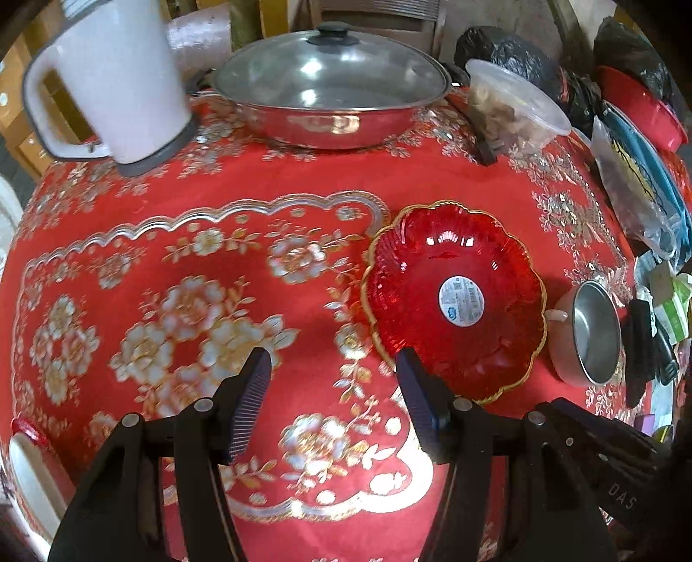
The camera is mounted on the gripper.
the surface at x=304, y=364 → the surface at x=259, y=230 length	120 mm.
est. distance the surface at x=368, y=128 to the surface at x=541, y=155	325 mm.
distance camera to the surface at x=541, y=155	296 mm.
